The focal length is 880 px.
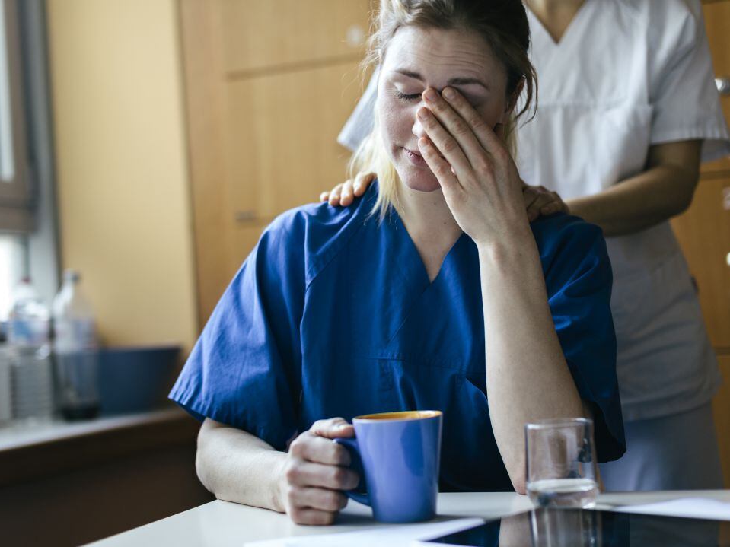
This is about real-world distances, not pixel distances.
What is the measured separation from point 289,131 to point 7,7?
37.0 inches

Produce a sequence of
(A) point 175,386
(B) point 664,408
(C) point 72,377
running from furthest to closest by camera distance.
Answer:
(C) point 72,377
(B) point 664,408
(A) point 175,386

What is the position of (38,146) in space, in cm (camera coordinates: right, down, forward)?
(-99, -39, 269)

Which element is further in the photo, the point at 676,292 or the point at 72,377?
the point at 72,377

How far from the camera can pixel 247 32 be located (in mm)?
2491

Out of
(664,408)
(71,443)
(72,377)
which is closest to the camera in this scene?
(664,408)

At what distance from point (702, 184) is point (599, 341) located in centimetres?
120

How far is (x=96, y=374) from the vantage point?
2.39 meters

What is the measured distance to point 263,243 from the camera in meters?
1.20

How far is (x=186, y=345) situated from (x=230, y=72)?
2.59 feet

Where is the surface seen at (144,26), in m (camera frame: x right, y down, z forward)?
(-0.65, -0.72, 2.60)

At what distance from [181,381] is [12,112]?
71.6 inches

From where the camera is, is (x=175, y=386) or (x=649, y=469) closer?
(x=175, y=386)

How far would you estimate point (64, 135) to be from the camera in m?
2.70

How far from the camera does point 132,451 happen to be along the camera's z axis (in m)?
2.15

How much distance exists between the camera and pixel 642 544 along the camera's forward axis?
67cm

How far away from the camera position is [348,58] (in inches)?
94.3

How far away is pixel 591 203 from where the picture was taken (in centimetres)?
134

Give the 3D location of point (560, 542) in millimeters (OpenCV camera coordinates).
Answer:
(149, 206, 675)

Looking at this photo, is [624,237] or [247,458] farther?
[624,237]

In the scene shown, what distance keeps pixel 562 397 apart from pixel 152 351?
1.65 m

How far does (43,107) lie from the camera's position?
2.70m

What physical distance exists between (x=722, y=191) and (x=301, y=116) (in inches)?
43.5
